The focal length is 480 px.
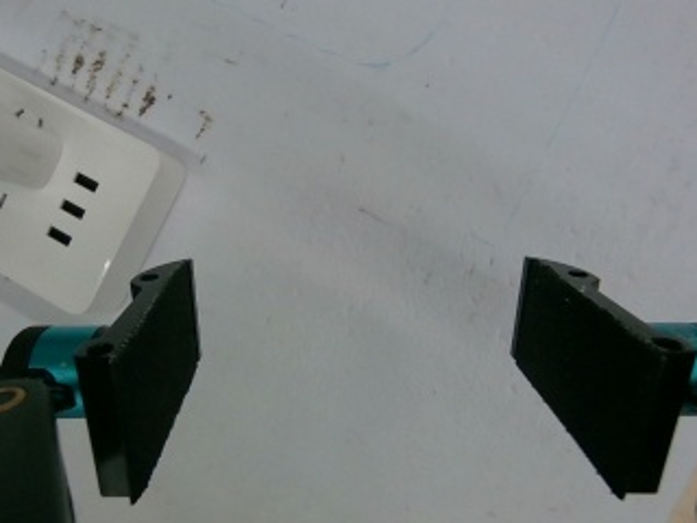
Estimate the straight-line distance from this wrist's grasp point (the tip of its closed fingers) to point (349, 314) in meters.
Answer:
0.122

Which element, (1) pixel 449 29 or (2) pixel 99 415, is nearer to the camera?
(2) pixel 99 415

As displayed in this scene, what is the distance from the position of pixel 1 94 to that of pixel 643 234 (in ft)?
1.018

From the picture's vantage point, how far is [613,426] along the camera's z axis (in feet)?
0.265

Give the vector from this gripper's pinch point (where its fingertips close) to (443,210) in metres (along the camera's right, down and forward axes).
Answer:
(0.046, -0.031, 0.121)

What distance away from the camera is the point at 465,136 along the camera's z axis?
235 millimetres

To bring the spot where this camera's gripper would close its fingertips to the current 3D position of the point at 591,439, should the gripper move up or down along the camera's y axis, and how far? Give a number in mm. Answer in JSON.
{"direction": "down", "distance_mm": 24}

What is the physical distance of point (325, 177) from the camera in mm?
236

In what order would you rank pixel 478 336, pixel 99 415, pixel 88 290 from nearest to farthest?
pixel 99 415 < pixel 88 290 < pixel 478 336

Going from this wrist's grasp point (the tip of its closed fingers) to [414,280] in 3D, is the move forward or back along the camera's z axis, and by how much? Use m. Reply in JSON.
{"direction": "forward", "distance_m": 0.120}

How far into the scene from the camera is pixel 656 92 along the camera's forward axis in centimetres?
23.3

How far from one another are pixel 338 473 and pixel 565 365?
167 millimetres

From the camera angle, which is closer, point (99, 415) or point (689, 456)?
point (99, 415)

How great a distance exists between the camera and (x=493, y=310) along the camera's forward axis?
9.09 inches

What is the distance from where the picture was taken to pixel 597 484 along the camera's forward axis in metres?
0.226

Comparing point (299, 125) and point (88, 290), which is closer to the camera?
point (88, 290)

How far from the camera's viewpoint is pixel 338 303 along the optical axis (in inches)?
9.18

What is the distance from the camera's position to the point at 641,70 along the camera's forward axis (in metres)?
0.233

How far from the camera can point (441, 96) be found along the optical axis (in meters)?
0.236

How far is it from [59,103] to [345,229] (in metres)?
0.148

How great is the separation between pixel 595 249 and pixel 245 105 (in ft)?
0.601

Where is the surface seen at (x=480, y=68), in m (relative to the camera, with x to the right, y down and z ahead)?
(0.063, -0.094, 0.236)

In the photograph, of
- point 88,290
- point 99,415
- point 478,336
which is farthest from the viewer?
point 478,336

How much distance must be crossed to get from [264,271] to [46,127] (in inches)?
4.87

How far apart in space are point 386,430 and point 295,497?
0.185ft

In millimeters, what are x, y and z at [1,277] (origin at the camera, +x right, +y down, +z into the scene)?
(-187, 9, 238)

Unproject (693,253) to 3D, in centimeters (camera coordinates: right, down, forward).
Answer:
(15.6, -0.4, 22.9)
